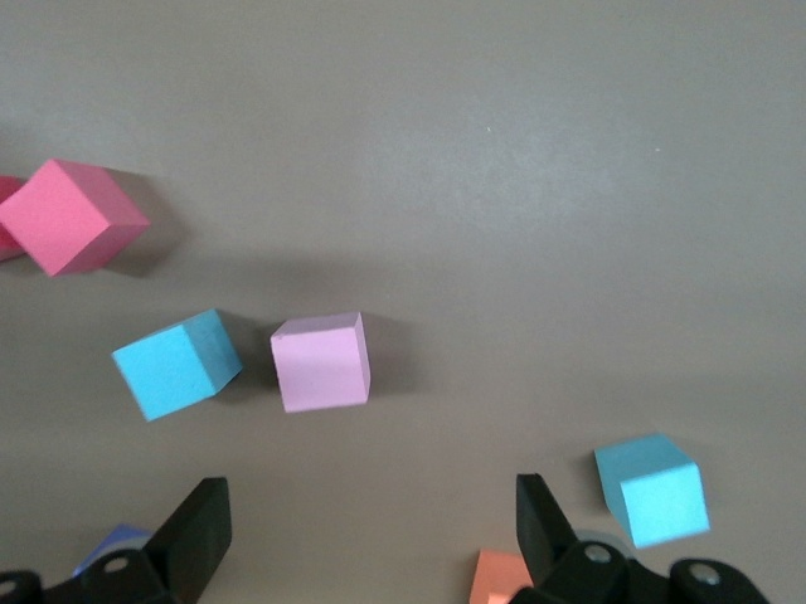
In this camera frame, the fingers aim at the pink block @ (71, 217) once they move up.
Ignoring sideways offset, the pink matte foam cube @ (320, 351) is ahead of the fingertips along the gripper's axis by 7.8in.
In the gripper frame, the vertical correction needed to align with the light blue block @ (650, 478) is 3.9in down.
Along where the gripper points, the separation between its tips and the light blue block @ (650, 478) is 7.9in.
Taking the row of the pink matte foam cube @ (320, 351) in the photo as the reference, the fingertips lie below it.
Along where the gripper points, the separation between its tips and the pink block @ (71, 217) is 7.7in.
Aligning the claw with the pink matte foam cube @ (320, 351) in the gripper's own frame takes 2.0in left and 0.1in up.
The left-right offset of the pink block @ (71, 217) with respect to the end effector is 8.9in left.
